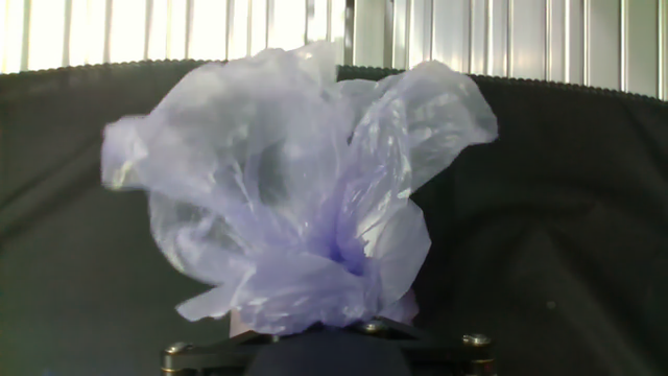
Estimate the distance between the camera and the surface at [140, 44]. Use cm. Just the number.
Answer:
47.1
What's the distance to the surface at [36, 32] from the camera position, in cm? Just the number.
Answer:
46.6
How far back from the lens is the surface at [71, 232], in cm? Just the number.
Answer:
45.8
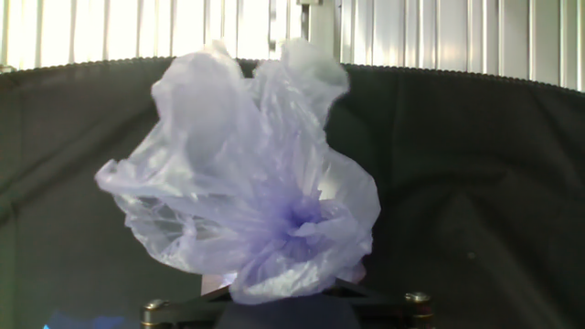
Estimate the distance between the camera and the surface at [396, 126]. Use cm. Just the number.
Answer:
50.2
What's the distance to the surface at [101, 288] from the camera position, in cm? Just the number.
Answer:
48.8
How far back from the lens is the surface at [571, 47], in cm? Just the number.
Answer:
51.5
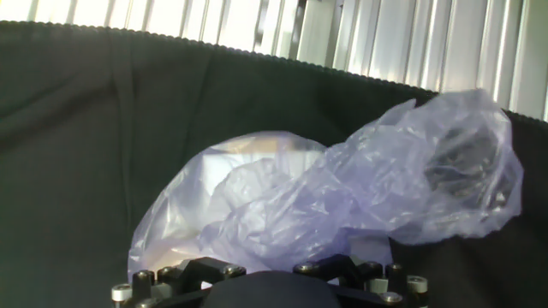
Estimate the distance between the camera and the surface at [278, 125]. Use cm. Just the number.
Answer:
40.7
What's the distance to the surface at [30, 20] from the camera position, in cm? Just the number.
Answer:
40.9
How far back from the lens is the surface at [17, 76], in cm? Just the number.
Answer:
40.1
